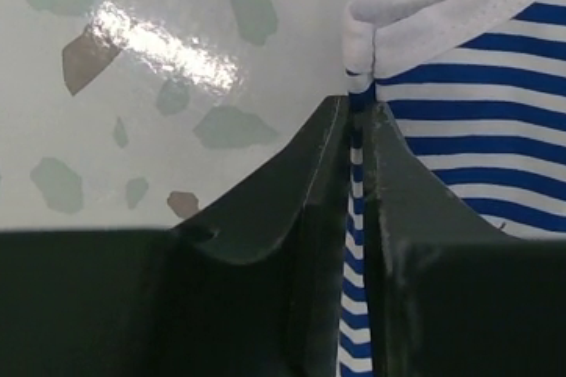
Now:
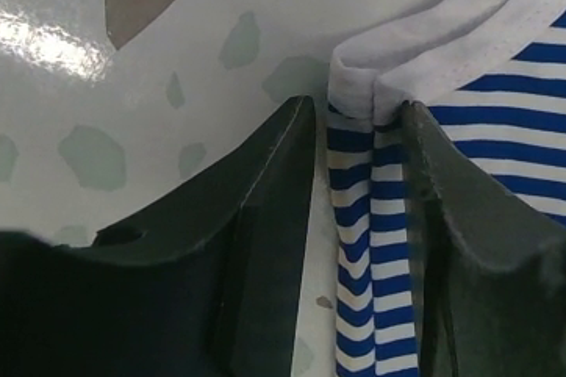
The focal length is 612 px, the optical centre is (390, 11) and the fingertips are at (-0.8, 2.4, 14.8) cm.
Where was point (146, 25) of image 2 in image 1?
[94, 76]
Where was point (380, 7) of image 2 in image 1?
[295, 62]
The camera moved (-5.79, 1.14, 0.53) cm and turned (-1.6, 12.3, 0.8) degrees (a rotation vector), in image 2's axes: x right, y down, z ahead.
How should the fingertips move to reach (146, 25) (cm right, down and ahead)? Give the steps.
In image 1: (94, 76)
Lens distortion: small
Without the rotation = (94, 76) rotated by (1.6, -12.3, -0.8) degrees = (-88, 72)
Disparity in x = -88 - 146 = -234 px
Pixels from centre = -88 - 390 = -478 px
Depth = (focal length * move right - pixels from centre * move ahead) / disparity = (612 * (-5.79) - (-478) * 0.53) / (-234) = (-3543.48 - (-253.34)) / (-234) = -3290.14 / (-234) = 14.1 cm
Right of the camera = (x - centre x) * depth / focal length = (146 - 390) * 14.1 / 612 = -5.6 cm
Down from the camera = (y - centre y) * depth / focal length = (25 - 11) * 14.1 / 612 = 0.3 cm
Offset = (right, down, depth) - fingertips = (-5.6, 0.3, 14.1) - (-0.8, 2.4, 14.8) = (-4.8, -2.1, -0.7) cm
Between the fingers? no
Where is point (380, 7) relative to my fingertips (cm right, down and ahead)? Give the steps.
In image 1: (295, 62)
Lens distortion: small
Without the rotation = (295, 62) rotated by (1.6, -12.3, -0.8) degrees = (155, 50)
Disparity in x = 155 - 380 = -225 px
Pixels from centre = 155 - 390 = -235 px
Depth = (focal length * move right - pixels from centre * move ahead) / disparity = (612 * (-5.79) - (-235) * 0.53) / (-225) = (-3543.48 - (-124.55)) / (-225) = -3418.93 / (-225) = 15.2 cm
Right of the camera = (x - centre x) * depth / focal length = (380 - 390) * 15.2 / 612 = -0.2 cm
Down from the camera = (y - centre y) * depth / focal length = (7 - 11) * 15.2 / 612 = -0.1 cm
Offset = (right, down, depth) - fingertips = (-0.2, -0.1, 15.2) - (-0.8, 2.4, 14.8) = (0.6, -2.5, 0.4) cm
Between the fingers? no
